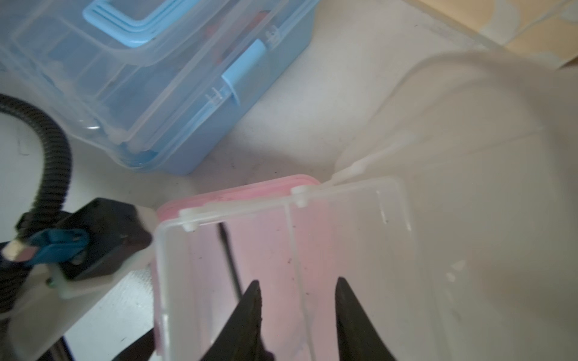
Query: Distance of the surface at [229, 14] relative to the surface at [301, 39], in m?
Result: 0.111 meters
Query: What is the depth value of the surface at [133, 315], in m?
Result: 0.220 meters
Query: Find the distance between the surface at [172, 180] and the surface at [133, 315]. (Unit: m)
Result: 0.142 meters
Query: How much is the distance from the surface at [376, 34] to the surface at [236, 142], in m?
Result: 0.249 meters
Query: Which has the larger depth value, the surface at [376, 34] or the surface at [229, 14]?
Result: the surface at [376, 34]
